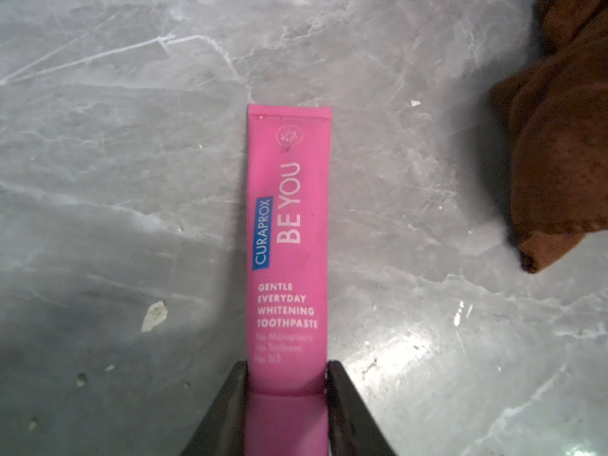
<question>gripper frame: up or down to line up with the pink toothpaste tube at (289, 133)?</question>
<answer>up</answer>
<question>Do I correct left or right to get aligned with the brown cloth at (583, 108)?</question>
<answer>right</answer>
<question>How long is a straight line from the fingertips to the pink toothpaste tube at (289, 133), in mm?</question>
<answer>96mm</answer>
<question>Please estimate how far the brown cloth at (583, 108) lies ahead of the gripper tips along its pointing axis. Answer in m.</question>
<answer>0.06m</answer>
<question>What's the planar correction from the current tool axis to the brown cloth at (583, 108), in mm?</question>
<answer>124mm right, 82mm up</answer>
